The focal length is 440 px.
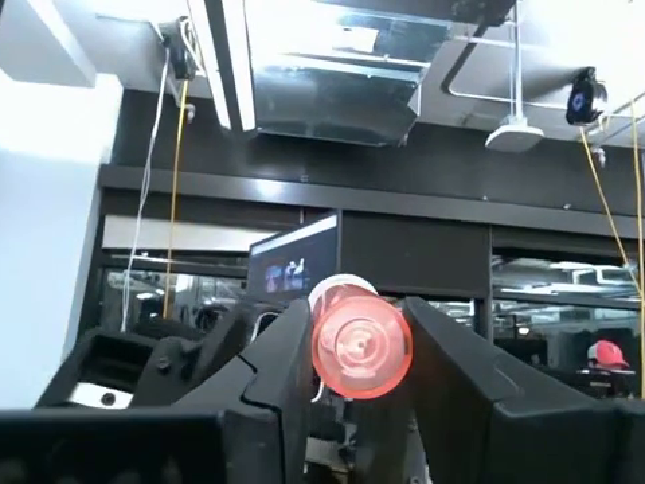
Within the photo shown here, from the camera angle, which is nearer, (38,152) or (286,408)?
(286,408)

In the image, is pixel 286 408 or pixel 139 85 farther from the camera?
pixel 139 85

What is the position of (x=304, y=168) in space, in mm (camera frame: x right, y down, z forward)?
(-142, -575, 3417)

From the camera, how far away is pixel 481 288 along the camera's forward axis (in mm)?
3387

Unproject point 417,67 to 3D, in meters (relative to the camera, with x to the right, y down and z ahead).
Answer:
(0.522, -0.958, 2.386)

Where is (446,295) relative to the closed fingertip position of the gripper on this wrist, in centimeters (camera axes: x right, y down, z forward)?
(95.4, 39.3, 326.6)

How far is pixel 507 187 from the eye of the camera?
349.3 centimetres

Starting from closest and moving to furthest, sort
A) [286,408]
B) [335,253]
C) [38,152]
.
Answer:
[286,408] < [335,253] < [38,152]

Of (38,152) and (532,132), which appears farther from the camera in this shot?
(38,152)

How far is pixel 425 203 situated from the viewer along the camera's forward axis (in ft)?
11.15

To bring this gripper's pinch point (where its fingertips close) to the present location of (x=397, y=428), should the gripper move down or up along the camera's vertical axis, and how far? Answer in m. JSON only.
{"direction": "down", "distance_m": 0.066}

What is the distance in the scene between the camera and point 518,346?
337.4cm

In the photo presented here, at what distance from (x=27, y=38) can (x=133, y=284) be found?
6.005 feet

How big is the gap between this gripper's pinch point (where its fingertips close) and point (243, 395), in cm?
5.3

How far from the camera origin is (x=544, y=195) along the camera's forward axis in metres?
3.50

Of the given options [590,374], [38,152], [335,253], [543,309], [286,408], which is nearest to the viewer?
[286,408]

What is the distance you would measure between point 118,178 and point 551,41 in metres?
3.16

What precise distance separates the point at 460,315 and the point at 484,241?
2.012 ft

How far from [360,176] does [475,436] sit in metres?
3.42

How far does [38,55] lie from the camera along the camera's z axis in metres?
3.02

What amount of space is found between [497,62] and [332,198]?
1.47 metres

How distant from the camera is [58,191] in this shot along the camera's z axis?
313.3cm

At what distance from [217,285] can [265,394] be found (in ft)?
11.25

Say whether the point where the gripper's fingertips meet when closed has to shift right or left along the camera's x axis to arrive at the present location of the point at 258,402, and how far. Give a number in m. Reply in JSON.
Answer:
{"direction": "left", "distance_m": 0.019}

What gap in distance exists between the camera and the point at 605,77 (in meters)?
2.97

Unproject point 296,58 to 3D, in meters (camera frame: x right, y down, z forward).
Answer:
(-0.144, -1.007, 2.375)

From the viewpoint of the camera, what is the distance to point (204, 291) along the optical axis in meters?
3.37
